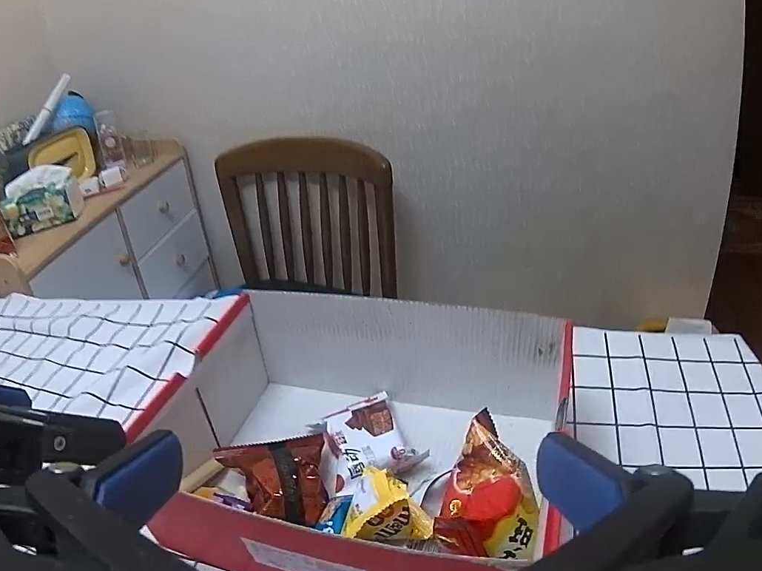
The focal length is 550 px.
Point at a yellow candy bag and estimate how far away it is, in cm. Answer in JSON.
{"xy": [383, 513], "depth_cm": 29.3}
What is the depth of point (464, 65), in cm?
101.0
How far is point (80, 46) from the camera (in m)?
1.115
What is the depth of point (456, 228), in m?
1.220
